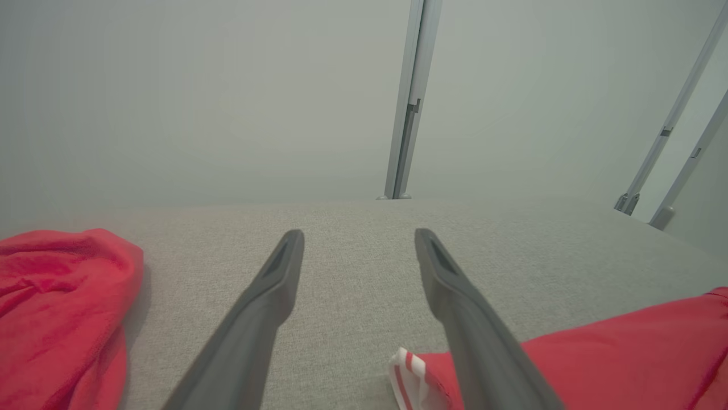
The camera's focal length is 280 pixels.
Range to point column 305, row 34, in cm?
56.0 cm.
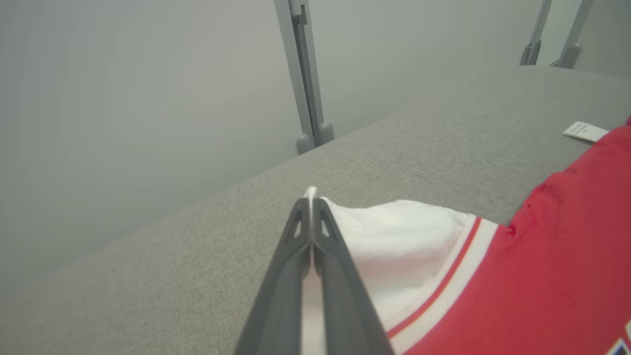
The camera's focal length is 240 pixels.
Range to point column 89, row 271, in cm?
22.7 cm.
